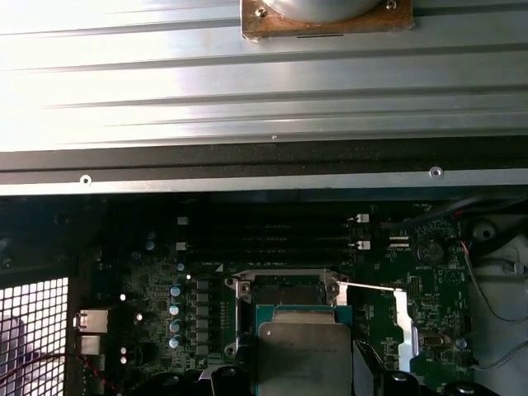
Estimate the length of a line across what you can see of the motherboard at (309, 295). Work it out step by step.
Real size: about 30.3 cm
Edges: (92, 293), (467, 297)
Size in the image = sqrt((467 - 92)^2 + (297 - 293)^2) = 375 px
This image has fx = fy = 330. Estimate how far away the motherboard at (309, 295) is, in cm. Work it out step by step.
Distance = focal length * real size / size in the image = 330 * 30.3 / 375 = 26.7 cm
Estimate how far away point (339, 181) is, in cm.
12.4
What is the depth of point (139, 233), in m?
0.28
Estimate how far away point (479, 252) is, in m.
0.27
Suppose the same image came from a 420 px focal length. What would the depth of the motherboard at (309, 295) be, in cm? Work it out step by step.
Distance = focal length * real size / size in the image = 420 * 30.3 / 375 = 33.9 cm
